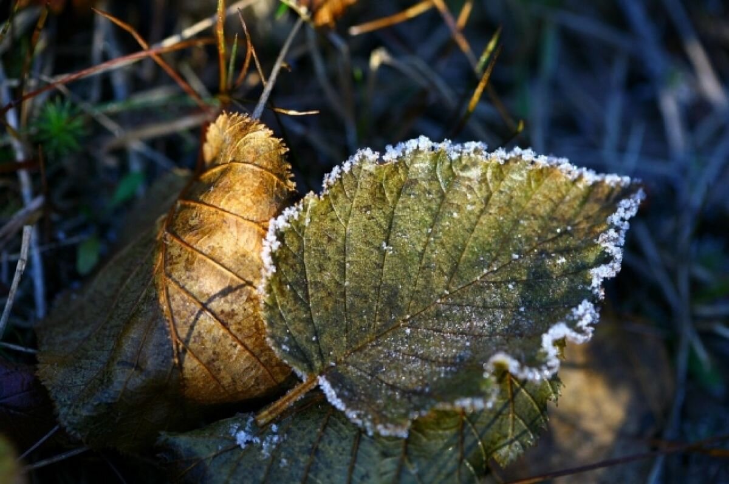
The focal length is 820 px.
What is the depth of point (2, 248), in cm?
16.2
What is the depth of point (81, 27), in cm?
19.2
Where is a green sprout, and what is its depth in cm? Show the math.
Pixel: (59, 128)
Endpoints: (57, 98), (62, 156)
Size in pixels = sqrt((62 - 57)^2 + (156 - 98)^2) = 58 px
Actual size: about 1.2 cm
Distance from the camera = focal length * actual size / size in pixels = 820 * 1.2 / 58 = 17.0 cm
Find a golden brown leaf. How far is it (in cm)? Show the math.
Pixel: (175, 303)
Endpoints: (90, 443), (277, 140)
Size in pixels = sqrt((277 - 90)^2 + (443 - 140)^2) = 356 px
Actual size: about 5.7 cm
Distance from the camera = focal length * actual size / size in pixels = 820 * 5.7 / 356 = 13.1 cm
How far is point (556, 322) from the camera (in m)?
0.122
